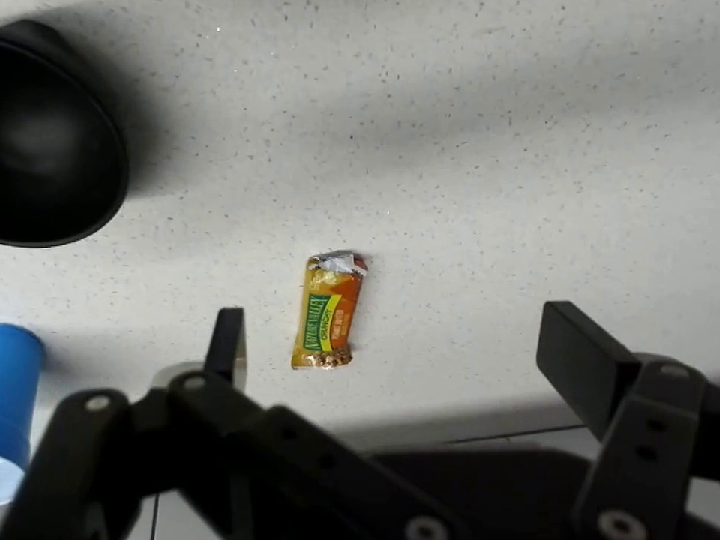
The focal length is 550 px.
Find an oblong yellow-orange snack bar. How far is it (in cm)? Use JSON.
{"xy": [336, 268], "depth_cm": 40.0}
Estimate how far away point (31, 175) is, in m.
0.333
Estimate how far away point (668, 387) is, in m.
0.104
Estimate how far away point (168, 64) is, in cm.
30.8
